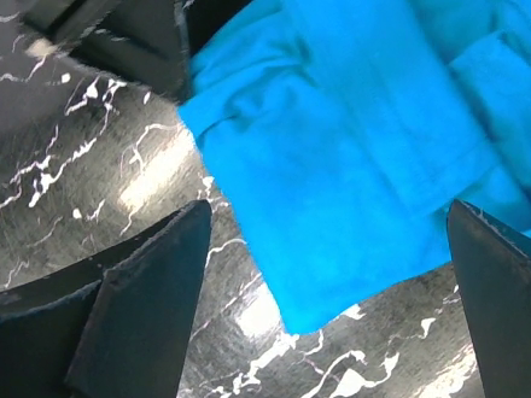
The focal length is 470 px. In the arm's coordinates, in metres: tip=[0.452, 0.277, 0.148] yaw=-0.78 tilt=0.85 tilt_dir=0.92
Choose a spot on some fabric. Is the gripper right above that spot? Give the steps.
Fabric: pixel (495, 45)
Spot straight below the gripper: (357, 179)
Gap right in the picture ≈ 0.073 m
Gap up in the picture ≈ 0.070 m
Picture right, in the arm's axes = (cos(yaw), sin(yaw)) = (cos(-0.78), sin(-0.78)) = (0.711, -0.703)
Picture up, in the arm's axes = (-sin(yaw), cos(yaw)) = (0.703, 0.711)
Move = gap right × picture right + gap up × picture up = 0.073 × (0.711, -0.703) + 0.070 × (0.703, 0.711) = (0.101, -0.002) m
Goal = tip + move = (0.452, 0.277) + (0.101, -0.002) = (0.553, 0.275) m
Distance to move = √(0.101² + (-0.002)²) = 0.101 m
Lined up (within 0.02 m)? 0.101 ≥ 0.02, so no
